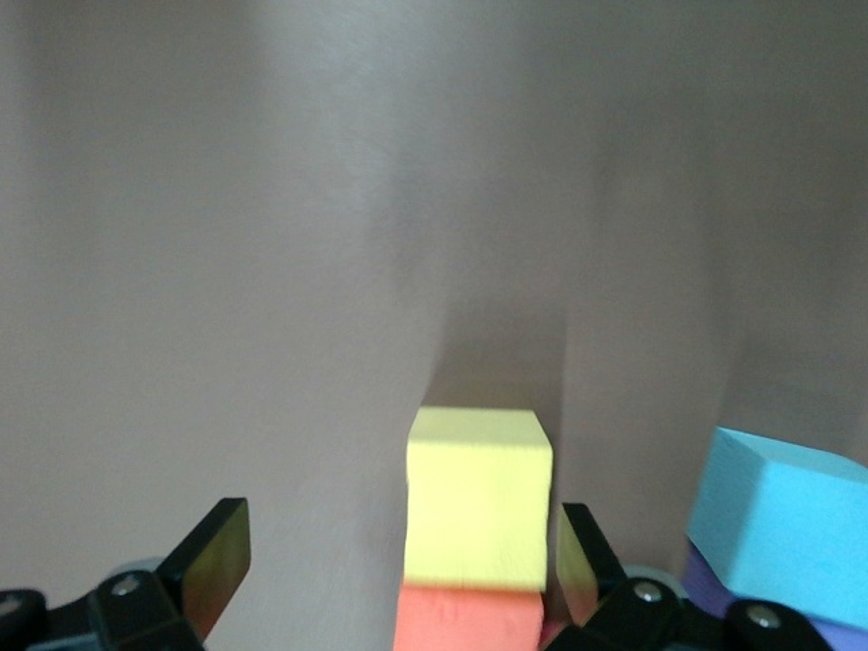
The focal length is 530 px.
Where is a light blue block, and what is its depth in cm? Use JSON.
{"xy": [779, 521], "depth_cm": 21.1}
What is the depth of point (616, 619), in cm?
9.6
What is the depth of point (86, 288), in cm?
27.2
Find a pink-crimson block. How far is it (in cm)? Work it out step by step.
Location: (438, 617)
Edges: (398, 617), (541, 617)
Span in pixels = 541 - 398 = 143 px
True span: about 5.8 cm
Distance from the camera = focal length * true span / span in pixels = 530 * 5.8 / 143 = 21.5 cm
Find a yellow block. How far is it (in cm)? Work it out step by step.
Location: (478, 461)
Edges: (409, 495), (547, 501)
Span in pixels = sqrt((547 - 409)^2 + (501 - 495)^2) = 138 px
True span: about 5.5 cm
Distance from the camera = focal length * true span / span in pixels = 530 * 5.5 / 138 = 21.1 cm
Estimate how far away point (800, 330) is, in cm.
25.9
